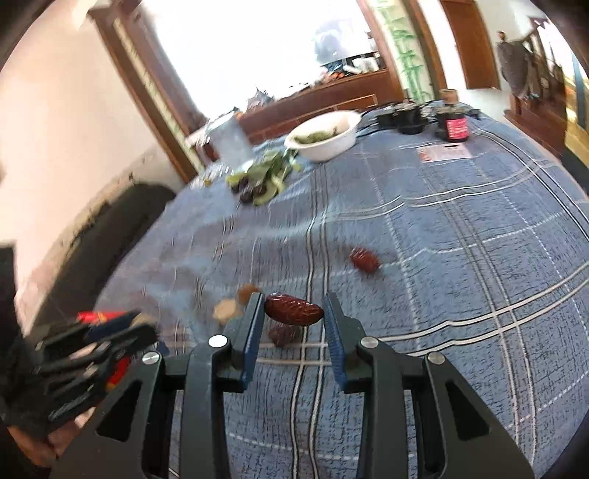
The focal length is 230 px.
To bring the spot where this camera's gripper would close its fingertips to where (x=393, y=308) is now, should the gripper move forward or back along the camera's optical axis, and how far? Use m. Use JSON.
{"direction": "forward", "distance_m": 0.027}

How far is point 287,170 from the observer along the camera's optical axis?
1.370 ft

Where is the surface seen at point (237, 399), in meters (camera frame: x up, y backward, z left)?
(-0.124, -0.146, 0.043)

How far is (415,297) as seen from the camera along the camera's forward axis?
153mm

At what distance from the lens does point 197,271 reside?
0.983 feet

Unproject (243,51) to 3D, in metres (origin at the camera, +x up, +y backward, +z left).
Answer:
(1.091, -0.927, 0.275)

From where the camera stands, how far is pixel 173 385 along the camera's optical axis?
6.1 centimetres

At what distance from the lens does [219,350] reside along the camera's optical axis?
0.071 meters

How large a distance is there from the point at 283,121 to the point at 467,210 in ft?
3.426

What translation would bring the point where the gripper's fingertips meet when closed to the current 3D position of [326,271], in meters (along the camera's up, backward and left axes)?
(0.010, -0.082, -0.032)

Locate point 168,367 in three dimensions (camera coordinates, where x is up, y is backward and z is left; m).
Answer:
(-0.045, -0.064, 0.045)

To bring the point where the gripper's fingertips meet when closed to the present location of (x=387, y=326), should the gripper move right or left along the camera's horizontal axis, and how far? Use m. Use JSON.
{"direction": "right", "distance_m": 0.069}

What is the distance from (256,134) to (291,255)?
1060mm

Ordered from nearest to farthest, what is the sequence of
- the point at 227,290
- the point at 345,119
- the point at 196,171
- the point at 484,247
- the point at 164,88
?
the point at 484,247
the point at 227,290
the point at 345,119
the point at 164,88
the point at 196,171

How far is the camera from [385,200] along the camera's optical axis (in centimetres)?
24.7

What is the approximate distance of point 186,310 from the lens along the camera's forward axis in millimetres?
250

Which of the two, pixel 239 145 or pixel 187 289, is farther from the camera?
pixel 239 145

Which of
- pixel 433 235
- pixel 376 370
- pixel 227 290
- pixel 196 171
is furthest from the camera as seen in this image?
pixel 196 171

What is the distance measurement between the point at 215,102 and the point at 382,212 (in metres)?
1.453

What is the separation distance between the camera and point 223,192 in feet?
1.627

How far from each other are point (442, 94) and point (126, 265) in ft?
2.421

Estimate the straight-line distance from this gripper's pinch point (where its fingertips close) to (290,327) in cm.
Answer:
4.9

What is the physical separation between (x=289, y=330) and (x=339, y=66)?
1219mm

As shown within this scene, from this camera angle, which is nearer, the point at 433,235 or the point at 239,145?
the point at 433,235

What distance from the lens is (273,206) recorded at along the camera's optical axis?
333mm

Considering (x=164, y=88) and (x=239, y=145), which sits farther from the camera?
(x=164, y=88)

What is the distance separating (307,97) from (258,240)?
36.83 inches
